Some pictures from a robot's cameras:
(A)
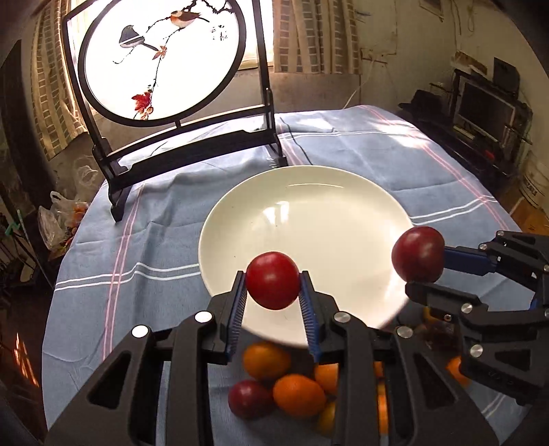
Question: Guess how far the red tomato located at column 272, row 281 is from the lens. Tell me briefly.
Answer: It's 10.5 centimetres away.

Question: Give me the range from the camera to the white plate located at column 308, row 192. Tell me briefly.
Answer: It's about 30.6 centimetres away.

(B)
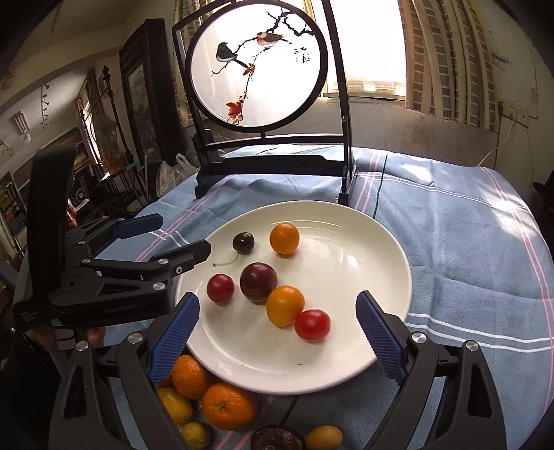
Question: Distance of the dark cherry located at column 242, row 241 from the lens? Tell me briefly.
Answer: It's roughly 27.5 centimetres from the lens.

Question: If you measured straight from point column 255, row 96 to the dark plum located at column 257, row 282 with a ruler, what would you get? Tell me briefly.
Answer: Around 34.6 centimetres, point to point.

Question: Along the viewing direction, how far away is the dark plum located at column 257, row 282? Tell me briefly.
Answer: Maybe 20.6 centimetres.

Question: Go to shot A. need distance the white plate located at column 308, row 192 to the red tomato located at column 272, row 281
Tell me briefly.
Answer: I get 22.3 centimetres.

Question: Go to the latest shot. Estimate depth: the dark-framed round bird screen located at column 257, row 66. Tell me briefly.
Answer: That's 30.4 centimetres.

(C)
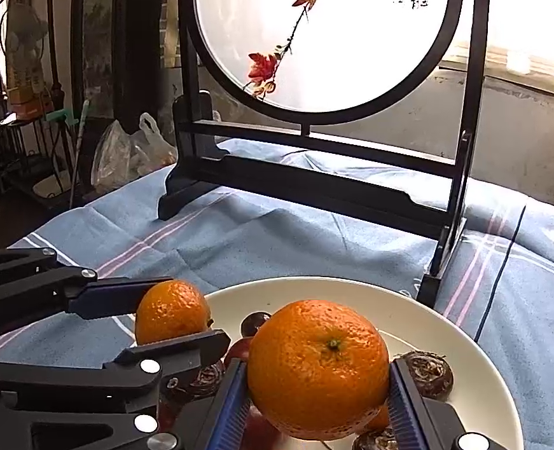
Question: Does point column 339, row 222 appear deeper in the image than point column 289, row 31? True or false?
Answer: true

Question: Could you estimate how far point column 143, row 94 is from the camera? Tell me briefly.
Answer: 149.3 centimetres or so.

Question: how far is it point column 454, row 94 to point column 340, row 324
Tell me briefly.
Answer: Roughly 99.6 centimetres.

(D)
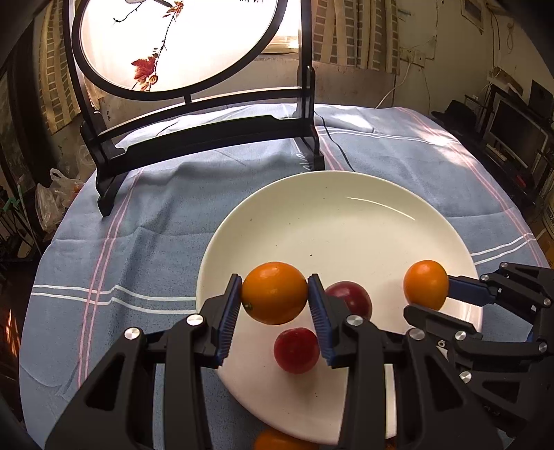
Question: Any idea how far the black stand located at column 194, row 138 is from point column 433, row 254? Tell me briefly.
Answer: Roughly 34.9 centimetres.

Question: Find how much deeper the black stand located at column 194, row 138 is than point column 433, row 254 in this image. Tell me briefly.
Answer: The gap is 10.6 centimetres.

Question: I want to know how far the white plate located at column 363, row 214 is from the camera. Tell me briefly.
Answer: The depth is 22.0 centimetres.

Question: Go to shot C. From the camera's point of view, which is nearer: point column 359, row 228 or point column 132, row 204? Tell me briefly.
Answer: Point column 359, row 228 is closer to the camera.

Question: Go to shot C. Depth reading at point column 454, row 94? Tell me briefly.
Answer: Roughly 91.8 centimetres from the viewpoint.

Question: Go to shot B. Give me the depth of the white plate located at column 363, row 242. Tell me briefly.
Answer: That's 25.2 centimetres.

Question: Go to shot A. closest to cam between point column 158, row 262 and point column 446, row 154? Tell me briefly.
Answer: Closer: point column 158, row 262

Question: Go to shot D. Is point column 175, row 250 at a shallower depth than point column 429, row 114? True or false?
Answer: true

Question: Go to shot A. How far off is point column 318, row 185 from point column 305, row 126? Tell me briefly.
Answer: ~28.4 centimetres

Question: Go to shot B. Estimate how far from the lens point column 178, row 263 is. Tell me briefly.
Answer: It's roughly 13.3 centimetres from the lens.

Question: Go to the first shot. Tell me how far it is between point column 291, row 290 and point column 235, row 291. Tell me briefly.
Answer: Around 3.0 centimetres.

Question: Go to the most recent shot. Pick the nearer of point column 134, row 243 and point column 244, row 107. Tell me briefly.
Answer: Point column 134, row 243 is the nearer one.

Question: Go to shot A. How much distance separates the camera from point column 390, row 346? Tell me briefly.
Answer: 6.2 centimetres or so.

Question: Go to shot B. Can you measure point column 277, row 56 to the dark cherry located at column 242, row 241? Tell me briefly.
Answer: It comes to 33.3 centimetres.

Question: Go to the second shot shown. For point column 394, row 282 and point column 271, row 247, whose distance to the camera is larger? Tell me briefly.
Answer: Point column 271, row 247 is the more distant one.

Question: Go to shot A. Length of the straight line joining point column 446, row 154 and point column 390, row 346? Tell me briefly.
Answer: roughly 54.1 centimetres

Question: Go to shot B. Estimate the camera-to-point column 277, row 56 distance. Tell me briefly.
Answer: I'd say 28.3 centimetres.

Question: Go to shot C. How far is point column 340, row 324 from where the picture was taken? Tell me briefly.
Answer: 11.0 centimetres from the camera.

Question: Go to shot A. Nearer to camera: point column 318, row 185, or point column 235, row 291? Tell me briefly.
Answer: I'd say point column 235, row 291.

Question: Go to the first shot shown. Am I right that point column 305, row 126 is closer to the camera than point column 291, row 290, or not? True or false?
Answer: false

